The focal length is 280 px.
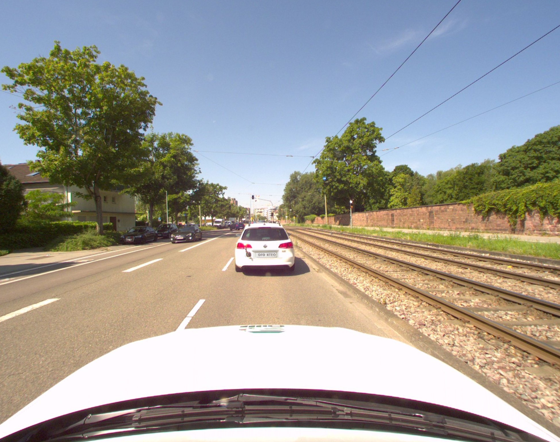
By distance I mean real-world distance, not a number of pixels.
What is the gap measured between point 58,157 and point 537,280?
23005 mm

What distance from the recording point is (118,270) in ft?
27.9

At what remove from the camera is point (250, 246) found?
23.7 feet

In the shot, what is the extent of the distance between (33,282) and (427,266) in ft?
35.6

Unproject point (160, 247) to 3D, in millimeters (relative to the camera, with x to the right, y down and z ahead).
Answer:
(-7920, 1697, 17588)

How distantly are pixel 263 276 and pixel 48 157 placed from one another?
63.3 ft

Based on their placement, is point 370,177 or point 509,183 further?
point 509,183

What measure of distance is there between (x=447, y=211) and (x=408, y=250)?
38.4 feet

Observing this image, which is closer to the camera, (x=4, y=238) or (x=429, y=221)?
(x=4, y=238)

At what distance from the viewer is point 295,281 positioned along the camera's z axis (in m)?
6.96

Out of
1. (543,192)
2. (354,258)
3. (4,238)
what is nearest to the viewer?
(354,258)

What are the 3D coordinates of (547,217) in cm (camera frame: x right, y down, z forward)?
(1327, -18, 1506)

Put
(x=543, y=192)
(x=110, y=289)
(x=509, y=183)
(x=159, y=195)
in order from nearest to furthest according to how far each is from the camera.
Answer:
(x=110, y=289)
(x=543, y=192)
(x=159, y=195)
(x=509, y=183)

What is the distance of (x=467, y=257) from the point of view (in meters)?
10.8

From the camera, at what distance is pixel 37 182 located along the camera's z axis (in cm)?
2825

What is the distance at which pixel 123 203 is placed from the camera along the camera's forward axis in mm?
38158

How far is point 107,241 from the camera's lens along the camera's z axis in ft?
68.0

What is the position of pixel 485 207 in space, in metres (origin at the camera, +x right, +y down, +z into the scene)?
(13.00, -0.85, 18.91)

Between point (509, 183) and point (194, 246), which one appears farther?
point (509, 183)

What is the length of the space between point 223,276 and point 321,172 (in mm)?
37425

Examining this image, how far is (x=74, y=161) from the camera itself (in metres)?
17.7

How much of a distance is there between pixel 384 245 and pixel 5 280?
1630 cm

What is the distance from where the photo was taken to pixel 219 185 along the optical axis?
71880 mm
